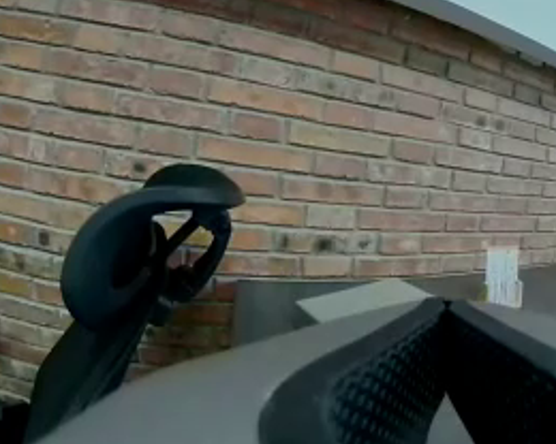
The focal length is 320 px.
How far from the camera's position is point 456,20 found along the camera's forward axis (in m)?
0.563

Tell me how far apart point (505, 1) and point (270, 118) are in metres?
0.606

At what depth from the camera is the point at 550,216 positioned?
78.6cm

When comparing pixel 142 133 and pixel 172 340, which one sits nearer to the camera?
pixel 142 133

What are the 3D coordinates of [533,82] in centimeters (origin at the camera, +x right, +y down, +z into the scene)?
(70.9, -40.1, 66.8)

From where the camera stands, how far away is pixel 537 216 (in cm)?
78.0

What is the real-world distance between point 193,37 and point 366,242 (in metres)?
0.580

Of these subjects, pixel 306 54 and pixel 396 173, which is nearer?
pixel 306 54

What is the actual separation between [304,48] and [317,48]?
0.028 m

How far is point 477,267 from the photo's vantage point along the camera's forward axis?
0.804 meters

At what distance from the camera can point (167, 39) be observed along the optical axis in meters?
0.636

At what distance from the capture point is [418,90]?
0.673 m

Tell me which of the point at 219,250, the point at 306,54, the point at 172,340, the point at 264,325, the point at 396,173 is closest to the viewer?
the point at 219,250

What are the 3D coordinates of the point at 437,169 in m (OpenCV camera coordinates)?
(0.380, -0.123, 0.725)

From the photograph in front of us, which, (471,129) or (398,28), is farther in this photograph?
(471,129)

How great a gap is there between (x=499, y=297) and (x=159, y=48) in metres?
0.880

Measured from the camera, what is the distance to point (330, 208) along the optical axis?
735mm

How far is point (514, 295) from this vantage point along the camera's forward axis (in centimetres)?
58.9

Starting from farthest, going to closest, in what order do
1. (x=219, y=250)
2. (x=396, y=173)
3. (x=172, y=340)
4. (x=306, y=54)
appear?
1. (x=172, y=340)
2. (x=396, y=173)
3. (x=306, y=54)
4. (x=219, y=250)

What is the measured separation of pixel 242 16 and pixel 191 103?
0.205 m

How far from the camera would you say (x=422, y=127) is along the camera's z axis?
696 mm

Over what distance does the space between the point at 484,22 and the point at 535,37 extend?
0.509 ft

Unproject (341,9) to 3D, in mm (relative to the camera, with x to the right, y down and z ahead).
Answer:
(101, -463, 622)
